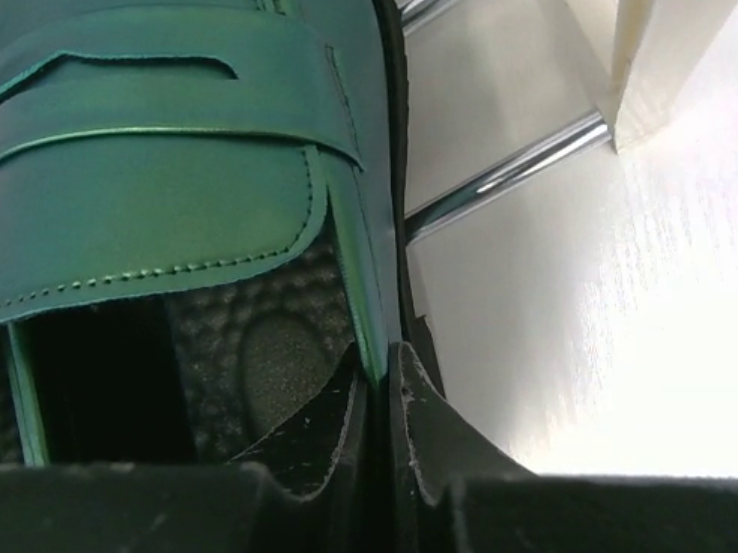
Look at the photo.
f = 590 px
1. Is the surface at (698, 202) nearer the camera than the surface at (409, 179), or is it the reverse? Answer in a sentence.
The closer one is the surface at (698, 202).
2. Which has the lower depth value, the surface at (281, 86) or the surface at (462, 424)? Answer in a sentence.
The nearer one is the surface at (462, 424).
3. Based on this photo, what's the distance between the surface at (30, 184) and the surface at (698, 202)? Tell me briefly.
Somewhere around 173 mm.
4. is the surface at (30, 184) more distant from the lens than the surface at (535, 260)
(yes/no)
no
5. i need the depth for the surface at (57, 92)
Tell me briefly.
Approximately 112 mm.
